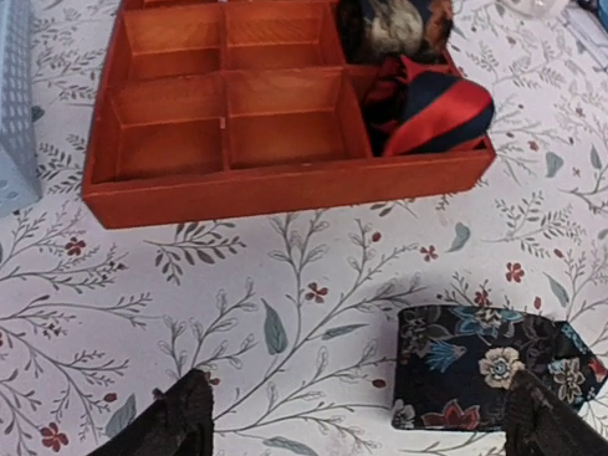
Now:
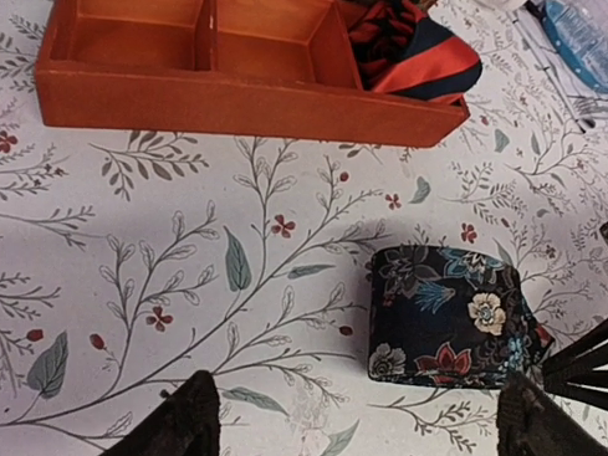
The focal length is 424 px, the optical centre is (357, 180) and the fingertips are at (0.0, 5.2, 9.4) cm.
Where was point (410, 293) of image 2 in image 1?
[422, 352]
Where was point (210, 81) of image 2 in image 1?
[225, 180]
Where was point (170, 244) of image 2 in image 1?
[216, 318]
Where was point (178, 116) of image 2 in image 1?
[212, 208]
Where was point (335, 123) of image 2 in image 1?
[357, 190]
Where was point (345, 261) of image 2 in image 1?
[378, 319]
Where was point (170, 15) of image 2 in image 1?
[198, 111]
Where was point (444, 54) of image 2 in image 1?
[449, 104]
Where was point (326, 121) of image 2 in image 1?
[348, 189]
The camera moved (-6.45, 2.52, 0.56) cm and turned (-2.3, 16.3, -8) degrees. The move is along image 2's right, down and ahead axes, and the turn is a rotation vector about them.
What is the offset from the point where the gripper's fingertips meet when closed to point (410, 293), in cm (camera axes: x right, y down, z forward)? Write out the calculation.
Match in image 1: (422, 352)
Lens distortion: noticeable, but triangulation still works here
Corrected for the turn = (422, 352) rotated by (2.3, -16.3, 8) degrees = (278, 332)
Disparity in x = 278 - 410 = -132 px
Pixels from centre = 278 - 357 = -79 px
Depth = (focal length * move right - pixels from centre * move ahead) / disparity = (424 * (-6.45) - (-79) * 0.56) / (-132) = (-2734.8 - (-44.24)) / (-132) = -2690.56 / (-132) = 20.4 cm
Right of the camera ≈ 2.6 cm
Down from the camera ≈ 5.6 cm
Offset = (right, down, depth) - fingertips = (2.6, 5.6, 20.4) - (0.0, 5.2, 9.4) = (2.6, 0.4, 11.0) cm
Would the fingertips close on that exact spot? no
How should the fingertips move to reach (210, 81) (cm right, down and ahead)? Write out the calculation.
Match in image 1: (225, 180)
Lens distortion: small
Corrected for the turn = (225, 180) rotated by (2.3, -16.3, 8) degrees = (78, 131)
Disparity in x = 78 - 210 = -132 px
Pixels from centre = 78 - 357 = -279 px
Depth = (focal length * move right - pixels from centre * move ahead) / disparity = (424 * (-6.45) - (-279) * 0.56) / (-132) = (-2734.8 - (-156.24)) / (-132) = -2578.56 / (-132) = 19.5 cm
Right of the camera ≈ -7.2 cm
Down from the camera ≈ -4.8 cm
Offset = (right, down, depth) - fingertips = (-7.2, -4.8, 19.5) - (0.0, 5.2, 9.4) = (-7.2, -10.0, 10.1) cm
Would the fingertips close on that exact spot? no
